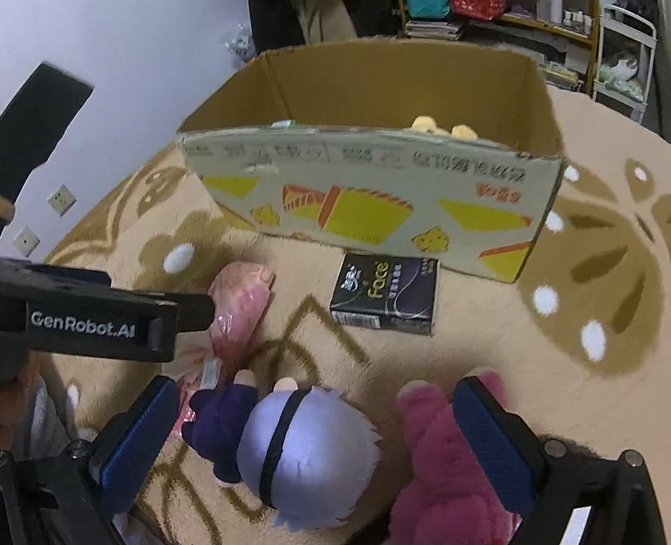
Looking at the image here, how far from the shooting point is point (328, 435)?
132 mm

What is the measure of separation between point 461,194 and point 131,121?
4.056 ft

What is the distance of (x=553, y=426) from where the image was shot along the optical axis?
0.483 feet

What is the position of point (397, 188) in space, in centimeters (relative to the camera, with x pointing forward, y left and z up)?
(17.5, -3.4, 4.6)

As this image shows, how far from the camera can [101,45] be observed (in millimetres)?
690

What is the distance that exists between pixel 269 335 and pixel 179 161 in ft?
1.084

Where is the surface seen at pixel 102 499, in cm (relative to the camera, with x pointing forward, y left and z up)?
(4.7, 5.3, -5.2)

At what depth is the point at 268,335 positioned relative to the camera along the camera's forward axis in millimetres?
220

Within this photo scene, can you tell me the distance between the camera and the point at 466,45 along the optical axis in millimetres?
196

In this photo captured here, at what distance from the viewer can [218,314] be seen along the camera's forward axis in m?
0.210

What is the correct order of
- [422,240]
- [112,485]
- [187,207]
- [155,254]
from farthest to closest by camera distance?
[187,207], [155,254], [422,240], [112,485]

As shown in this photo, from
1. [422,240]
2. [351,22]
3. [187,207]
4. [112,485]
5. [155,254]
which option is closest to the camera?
[112,485]

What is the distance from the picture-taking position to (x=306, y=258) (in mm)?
254

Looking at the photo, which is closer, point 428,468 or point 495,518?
point 495,518

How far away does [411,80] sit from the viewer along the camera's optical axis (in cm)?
24.4

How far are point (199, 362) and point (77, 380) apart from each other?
158 millimetres

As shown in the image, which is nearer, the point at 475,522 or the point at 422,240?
the point at 475,522

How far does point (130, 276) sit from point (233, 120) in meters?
0.180

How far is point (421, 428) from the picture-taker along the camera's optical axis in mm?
149

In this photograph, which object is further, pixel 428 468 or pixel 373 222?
pixel 373 222

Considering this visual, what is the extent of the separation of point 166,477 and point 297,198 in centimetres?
21.3

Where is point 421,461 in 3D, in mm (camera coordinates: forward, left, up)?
(135, -43, -90)

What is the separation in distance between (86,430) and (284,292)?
0.212 metres
